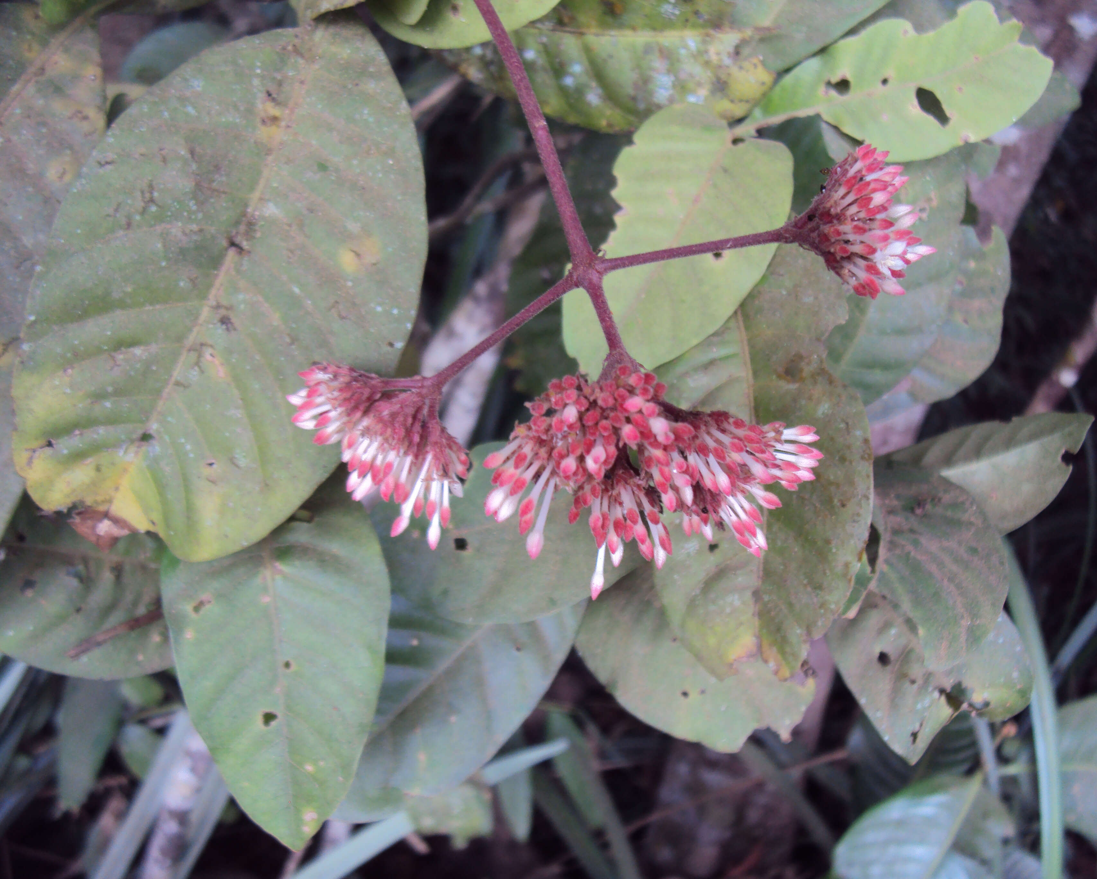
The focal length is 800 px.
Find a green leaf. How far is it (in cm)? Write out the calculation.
Pixel: (220, 288)
Edge pixels: (106, 507), (357, 20)
Size in the image = √((357 − 106)² + (507 − 20)²) = 548 px
Real size ≈ 12.0 cm
Distance = focal length × real size / size in the image = 800 × 12.0 / 548 = 17.5 cm
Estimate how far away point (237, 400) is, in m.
0.17
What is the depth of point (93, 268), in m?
0.17
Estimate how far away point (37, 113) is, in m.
0.19
